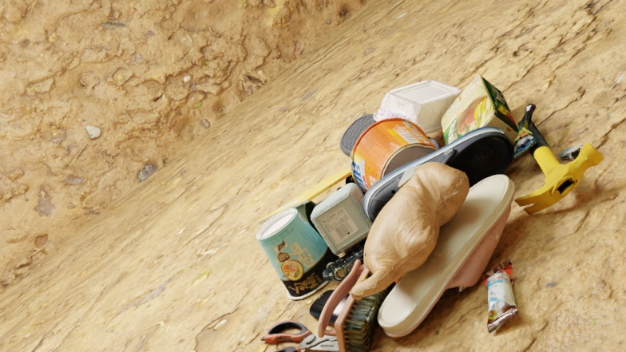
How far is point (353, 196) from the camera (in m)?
1.30
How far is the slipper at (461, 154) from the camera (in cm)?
112.1
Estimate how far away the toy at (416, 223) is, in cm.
95.3
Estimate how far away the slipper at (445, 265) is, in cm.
96.7
